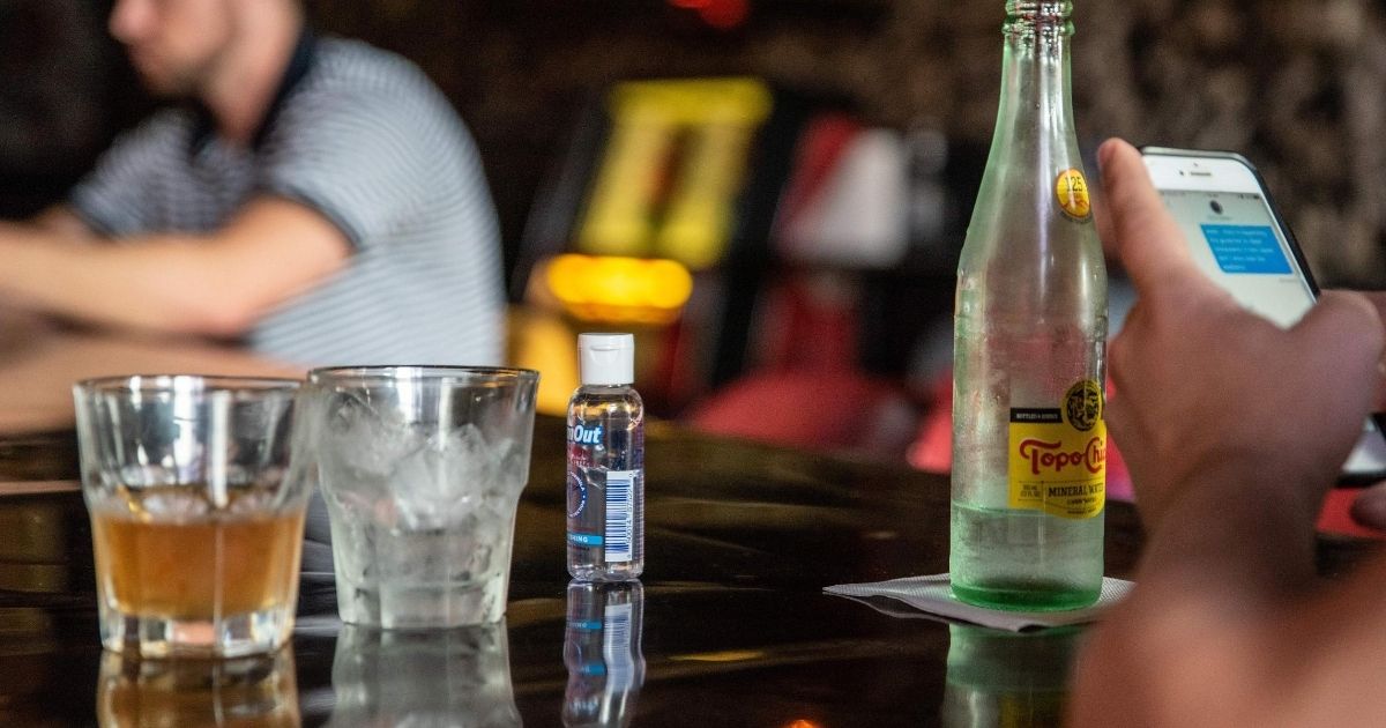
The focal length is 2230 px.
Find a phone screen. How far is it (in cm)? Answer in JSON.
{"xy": [1243, 251], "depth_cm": 106.9}
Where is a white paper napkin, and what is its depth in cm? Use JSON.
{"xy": [959, 610], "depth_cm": 89.5}
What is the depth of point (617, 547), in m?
0.947
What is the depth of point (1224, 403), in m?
0.766
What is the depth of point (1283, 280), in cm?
106.0
